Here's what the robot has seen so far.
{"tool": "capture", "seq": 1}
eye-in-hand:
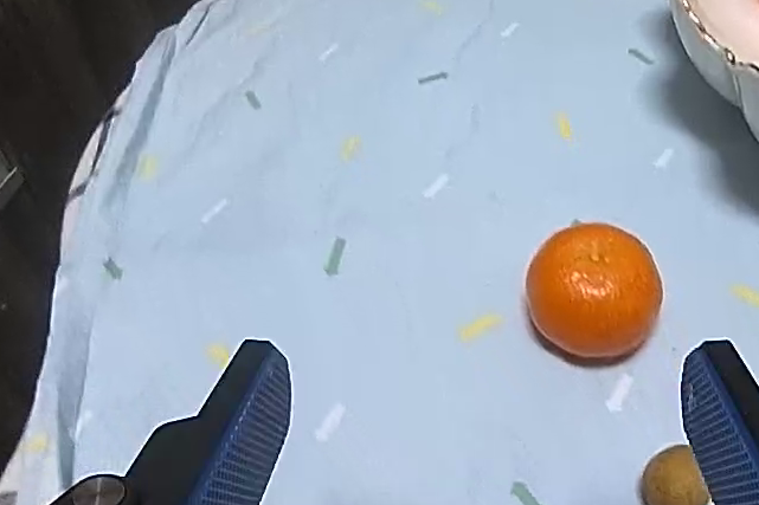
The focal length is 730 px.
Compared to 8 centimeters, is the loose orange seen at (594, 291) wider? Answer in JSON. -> {"answer": false}
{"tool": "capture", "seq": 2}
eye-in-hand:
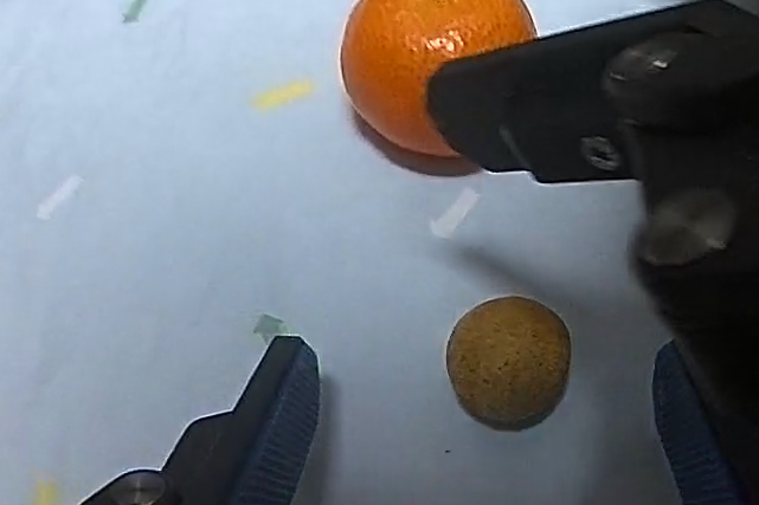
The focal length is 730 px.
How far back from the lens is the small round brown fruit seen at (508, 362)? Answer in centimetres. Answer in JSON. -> {"answer_cm": 12.0}
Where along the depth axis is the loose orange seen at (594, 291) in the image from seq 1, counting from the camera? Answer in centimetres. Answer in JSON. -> {"answer_cm": 22.2}
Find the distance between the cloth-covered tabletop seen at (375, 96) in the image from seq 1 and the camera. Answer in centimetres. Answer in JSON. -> {"answer_cm": 34.2}
